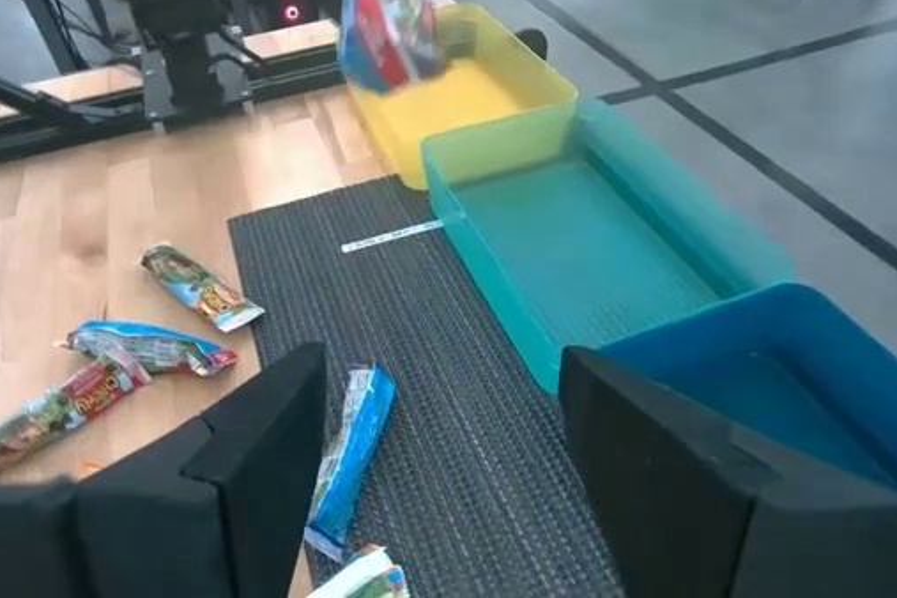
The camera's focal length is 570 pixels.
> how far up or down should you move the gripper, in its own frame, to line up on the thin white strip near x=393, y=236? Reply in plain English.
It's 0.093 m down in the gripper's frame.
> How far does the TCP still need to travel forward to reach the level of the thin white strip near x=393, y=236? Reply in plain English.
0.413 m ahead.
